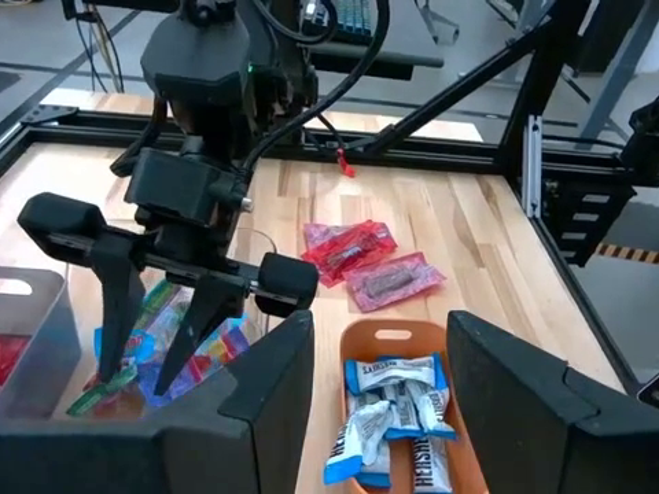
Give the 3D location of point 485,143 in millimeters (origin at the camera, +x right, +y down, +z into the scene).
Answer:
(267, -177, 754)

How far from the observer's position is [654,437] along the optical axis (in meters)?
0.044

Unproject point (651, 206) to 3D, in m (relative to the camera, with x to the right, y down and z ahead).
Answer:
(1.687, -0.212, 2.266)

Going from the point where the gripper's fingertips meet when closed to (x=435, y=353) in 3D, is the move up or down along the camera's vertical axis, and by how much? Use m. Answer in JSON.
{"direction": "down", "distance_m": 0.074}

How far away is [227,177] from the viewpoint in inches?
10.18

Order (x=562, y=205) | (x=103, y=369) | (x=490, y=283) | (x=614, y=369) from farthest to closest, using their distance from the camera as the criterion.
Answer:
1. (x=562, y=205)
2. (x=490, y=283)
3. (x=614, y=369)
4. (x=103, y=369)

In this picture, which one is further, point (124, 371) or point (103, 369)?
point (124, 371)

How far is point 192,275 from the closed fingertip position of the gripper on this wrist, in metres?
0.213

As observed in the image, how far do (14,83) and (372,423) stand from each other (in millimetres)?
3172

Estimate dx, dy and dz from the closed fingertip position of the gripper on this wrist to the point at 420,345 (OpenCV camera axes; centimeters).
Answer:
(7.1, 7.0, 29.6)

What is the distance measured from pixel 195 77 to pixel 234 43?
0.033 m

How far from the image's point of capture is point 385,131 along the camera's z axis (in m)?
0.677

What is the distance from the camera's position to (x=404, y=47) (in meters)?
0.948

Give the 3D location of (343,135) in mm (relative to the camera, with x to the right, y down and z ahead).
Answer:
(24, -179, 715)

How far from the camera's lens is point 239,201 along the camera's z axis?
0.265 m

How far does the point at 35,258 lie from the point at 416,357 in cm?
41.8

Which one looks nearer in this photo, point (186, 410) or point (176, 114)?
point (186, 410)

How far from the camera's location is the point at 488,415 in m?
0.081

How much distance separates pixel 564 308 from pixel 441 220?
7.55 inches

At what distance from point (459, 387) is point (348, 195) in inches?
21.52

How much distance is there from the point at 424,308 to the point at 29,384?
363 millimetres

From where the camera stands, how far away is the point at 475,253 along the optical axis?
0.565 meters

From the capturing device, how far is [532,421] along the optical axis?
6.7 cm

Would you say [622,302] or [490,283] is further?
[622,302]

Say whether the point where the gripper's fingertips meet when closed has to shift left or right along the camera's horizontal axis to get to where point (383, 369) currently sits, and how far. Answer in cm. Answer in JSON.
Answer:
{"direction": "right", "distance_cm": 3.4}

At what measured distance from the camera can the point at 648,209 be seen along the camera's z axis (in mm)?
2242

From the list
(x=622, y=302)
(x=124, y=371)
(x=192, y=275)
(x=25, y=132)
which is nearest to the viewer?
(x=192, y=275)
